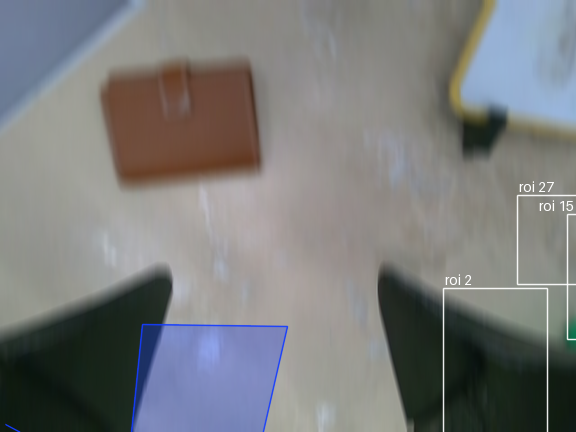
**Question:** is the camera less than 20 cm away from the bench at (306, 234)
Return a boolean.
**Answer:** False

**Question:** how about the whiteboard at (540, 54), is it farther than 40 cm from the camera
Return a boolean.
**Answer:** False

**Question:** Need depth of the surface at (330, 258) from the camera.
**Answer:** 27.7 cm

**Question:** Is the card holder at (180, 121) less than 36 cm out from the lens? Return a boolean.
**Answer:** True

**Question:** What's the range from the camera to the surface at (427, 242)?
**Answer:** 27.9 cm

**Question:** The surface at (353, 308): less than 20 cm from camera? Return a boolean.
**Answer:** False

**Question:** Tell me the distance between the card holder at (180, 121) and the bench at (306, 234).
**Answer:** 12.4 cm

